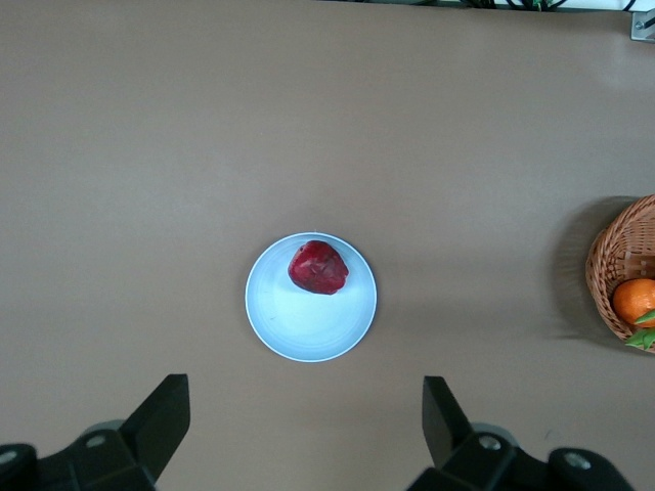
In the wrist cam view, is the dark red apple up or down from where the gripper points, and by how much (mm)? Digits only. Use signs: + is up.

+4

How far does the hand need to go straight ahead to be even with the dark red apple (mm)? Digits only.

375

